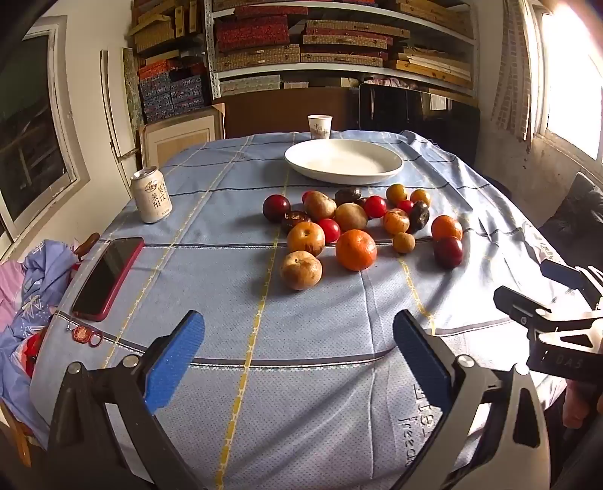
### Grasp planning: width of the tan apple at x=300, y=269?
4.0 centimeters

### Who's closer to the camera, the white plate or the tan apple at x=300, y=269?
The tan apple

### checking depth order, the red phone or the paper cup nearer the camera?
The red phone

